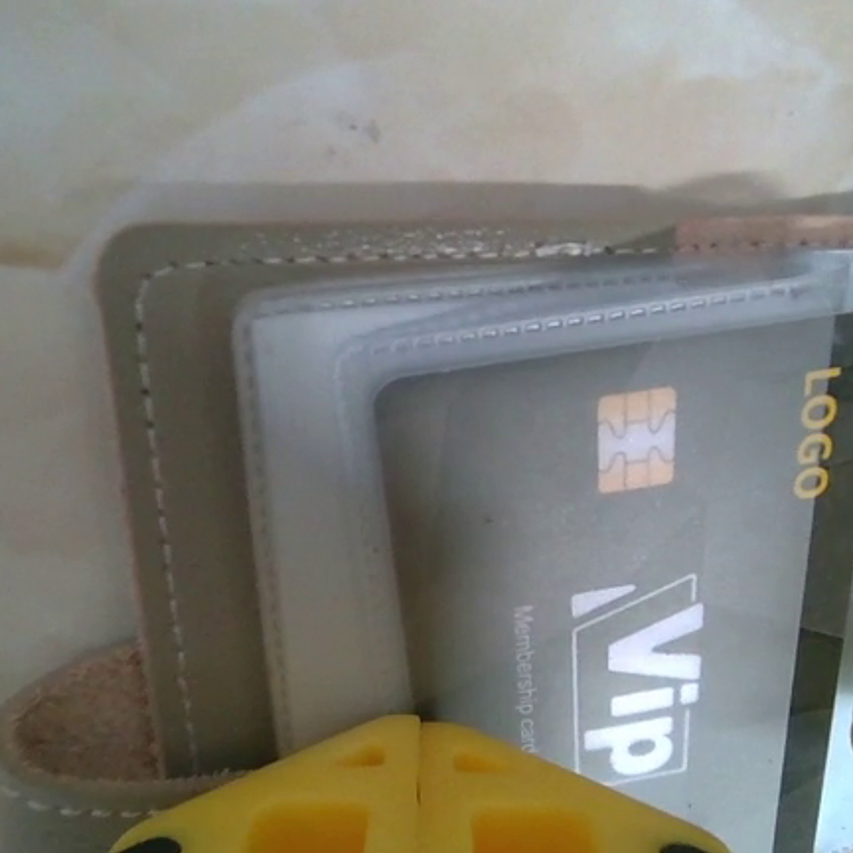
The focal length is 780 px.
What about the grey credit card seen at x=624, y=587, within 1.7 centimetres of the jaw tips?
no
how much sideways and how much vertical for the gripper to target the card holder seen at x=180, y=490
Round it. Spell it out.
left two centimetres, up four centimetres
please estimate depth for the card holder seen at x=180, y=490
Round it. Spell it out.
seven centimetres
